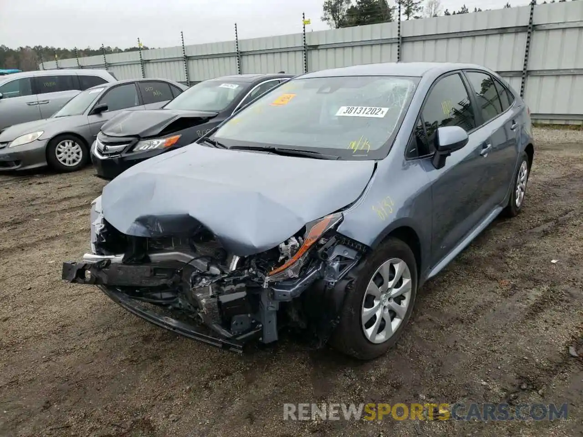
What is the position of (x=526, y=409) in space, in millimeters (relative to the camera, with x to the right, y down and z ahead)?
(1202, 974, 2219)

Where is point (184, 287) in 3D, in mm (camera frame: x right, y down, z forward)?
(-575, 372, 2338)

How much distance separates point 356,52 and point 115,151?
29.7 feet

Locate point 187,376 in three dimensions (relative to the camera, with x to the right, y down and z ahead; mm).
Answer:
(-610, 928, 2545)

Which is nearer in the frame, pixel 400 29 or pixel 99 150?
pixel 99 150

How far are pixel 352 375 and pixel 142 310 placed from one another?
4.12ft

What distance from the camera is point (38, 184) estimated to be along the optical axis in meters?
7.28

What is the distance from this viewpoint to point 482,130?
3.61 meters

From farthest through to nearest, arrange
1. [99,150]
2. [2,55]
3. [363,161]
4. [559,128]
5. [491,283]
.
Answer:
[2,55]
[559,128]
[99,150]
[491,283]
[363,161]

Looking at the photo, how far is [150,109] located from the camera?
6629mm

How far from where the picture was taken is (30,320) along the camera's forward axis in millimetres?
3203

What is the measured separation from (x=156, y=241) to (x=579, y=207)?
4.87 meters

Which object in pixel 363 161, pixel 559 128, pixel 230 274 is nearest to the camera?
pixel 230 274

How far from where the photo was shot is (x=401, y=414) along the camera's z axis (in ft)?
7.29

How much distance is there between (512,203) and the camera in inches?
182

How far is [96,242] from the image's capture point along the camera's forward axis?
2705mm

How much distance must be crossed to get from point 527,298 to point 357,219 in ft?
5.93

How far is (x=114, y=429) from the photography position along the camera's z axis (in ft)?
7.18

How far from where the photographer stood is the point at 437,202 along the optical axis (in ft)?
9.48

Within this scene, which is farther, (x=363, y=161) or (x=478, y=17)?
(x=478, y=17)

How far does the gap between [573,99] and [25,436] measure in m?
11.9

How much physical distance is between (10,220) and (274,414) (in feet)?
16.0

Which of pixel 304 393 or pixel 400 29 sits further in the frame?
pixel 400 29
